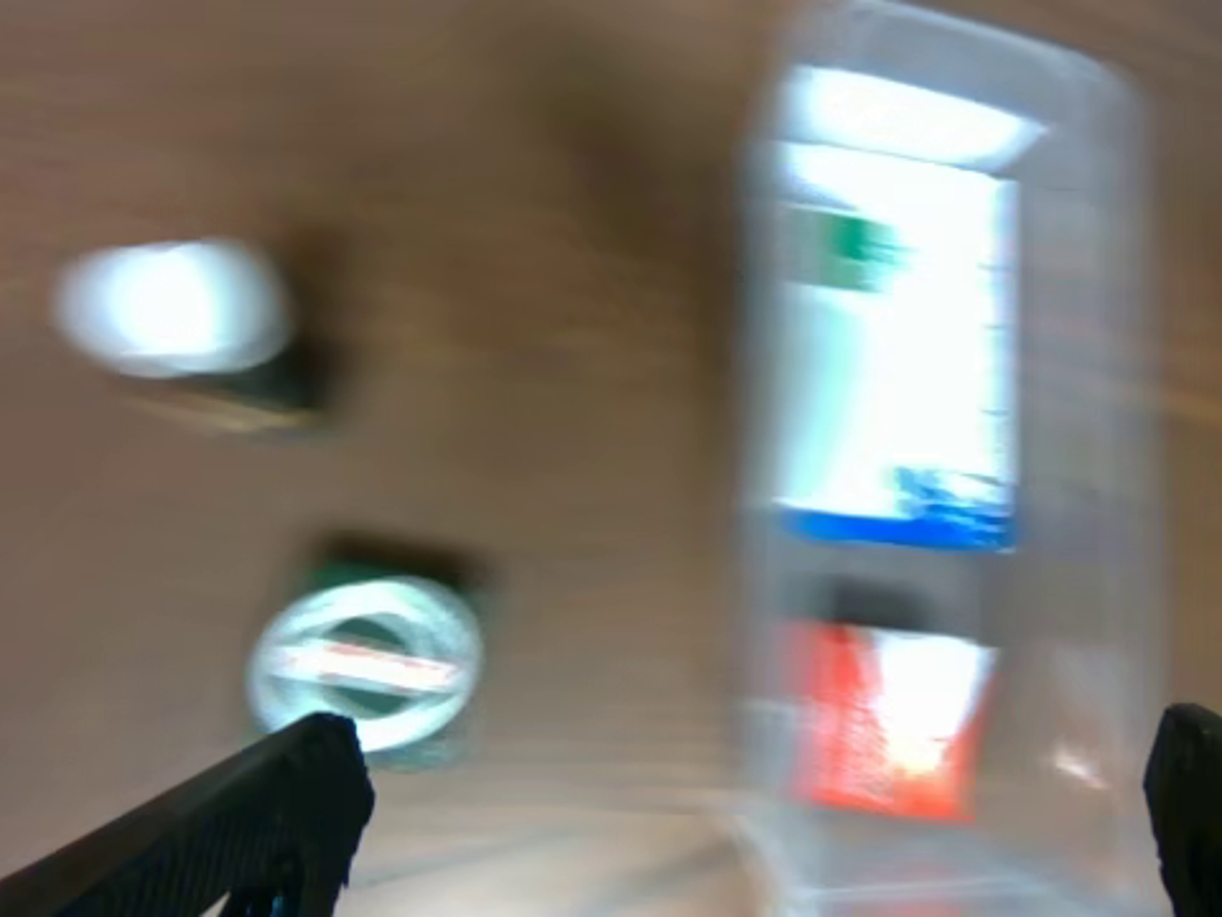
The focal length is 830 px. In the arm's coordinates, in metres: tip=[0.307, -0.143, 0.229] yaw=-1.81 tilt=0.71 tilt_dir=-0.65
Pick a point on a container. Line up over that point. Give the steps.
Container: pixel (953, 492)
Where the gripper would land: (530, 653)
Gap right in the picture ≈ 0.165 m
Gap up in the picture ≈ 0.066 m
Picture right, in the arm's axes = (cos(yaw), sin(yaw)) = (cos(-1.81), sin(-1.81)) = (-0.237, -0.972)
Picture up, in the arm's axes = (-sin(yaw), cos(yaw)) = (0.972, -0.237)
Move = gap right × picture right + gap up × picture up = 0.165 × (-0.237, -0.972) + 0.066 × (0.972, -0.237) = (0.025, -0.176) m
New position = tip + move = (0.307, -0.143) + (0.025, -0.176) = (0.332, -0.319) m
Distance to move = √(0.025² + (-0.176)²) = 0.178 m
Lined up already (within 0.02 m)? 0.178 ≥ 0.02, so no
